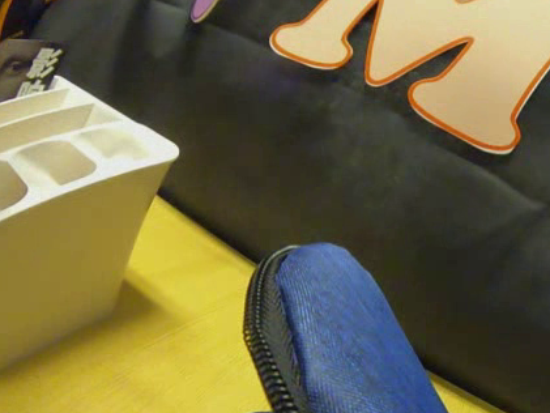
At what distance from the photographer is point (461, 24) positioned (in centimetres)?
43.5

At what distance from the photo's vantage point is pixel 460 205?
0.460 m

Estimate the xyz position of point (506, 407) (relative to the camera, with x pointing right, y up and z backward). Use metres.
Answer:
(0.304, -0.316, -0.446)

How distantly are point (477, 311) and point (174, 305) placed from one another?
1.229 feet

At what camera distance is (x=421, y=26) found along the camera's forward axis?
457 millimetres

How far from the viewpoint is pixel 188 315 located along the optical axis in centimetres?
46.1

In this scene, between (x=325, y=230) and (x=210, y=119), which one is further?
(x=210, y=119)

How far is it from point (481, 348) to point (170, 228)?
0.505m

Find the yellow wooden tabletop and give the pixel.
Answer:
[82,407]

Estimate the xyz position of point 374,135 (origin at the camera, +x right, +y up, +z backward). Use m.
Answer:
(0.114, 0.100, -0.504)

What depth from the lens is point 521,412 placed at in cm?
43.4

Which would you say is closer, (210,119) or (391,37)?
(391,37)

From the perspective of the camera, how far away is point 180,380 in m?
0.360

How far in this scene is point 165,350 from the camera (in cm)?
39.2

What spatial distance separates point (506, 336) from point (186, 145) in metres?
0.564

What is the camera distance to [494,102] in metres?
0.432

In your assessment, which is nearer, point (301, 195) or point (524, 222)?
point (524, 222)

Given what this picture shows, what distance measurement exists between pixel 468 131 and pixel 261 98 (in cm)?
28.3
